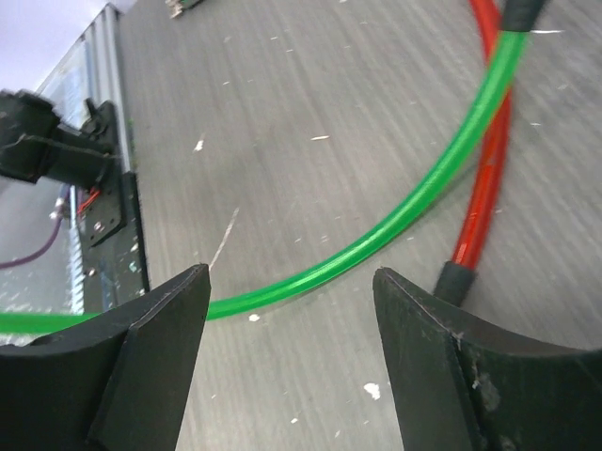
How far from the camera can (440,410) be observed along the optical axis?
0.272 feet

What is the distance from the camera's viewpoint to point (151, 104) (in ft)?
1.475

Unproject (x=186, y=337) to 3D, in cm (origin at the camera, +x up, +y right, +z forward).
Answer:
(-3.5, -3.6, 12.1)

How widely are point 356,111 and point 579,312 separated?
0.190 m

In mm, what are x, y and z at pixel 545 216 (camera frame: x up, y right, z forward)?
(7, 135, 199)

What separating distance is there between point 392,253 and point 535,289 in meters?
0.081

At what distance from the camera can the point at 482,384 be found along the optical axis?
0.212 ft

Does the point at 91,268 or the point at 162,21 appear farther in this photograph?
the point at 162,21

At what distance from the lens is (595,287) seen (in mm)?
180

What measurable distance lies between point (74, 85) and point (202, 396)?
1.789ft

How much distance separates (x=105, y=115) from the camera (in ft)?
1.591

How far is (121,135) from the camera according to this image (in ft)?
1.537

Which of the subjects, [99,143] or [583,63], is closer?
[583,63]

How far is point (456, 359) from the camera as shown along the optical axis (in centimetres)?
7.5

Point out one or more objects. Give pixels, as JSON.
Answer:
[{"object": "green cable", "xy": [404, 225]}, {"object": "red cable", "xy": [480, 188]}]

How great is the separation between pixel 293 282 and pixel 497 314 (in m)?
0.129

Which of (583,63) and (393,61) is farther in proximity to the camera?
(393,61)

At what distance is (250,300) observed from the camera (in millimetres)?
278
